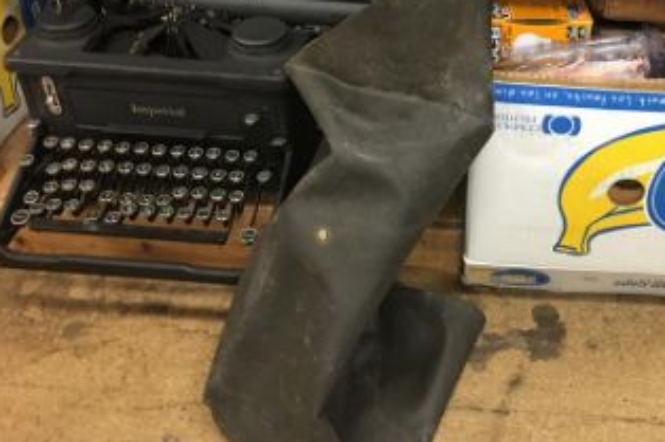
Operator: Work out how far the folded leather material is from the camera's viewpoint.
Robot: 38.1 inches
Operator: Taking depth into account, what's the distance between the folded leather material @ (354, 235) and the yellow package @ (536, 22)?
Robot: 13.2 inches
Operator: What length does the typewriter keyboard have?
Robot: 11.0 inches
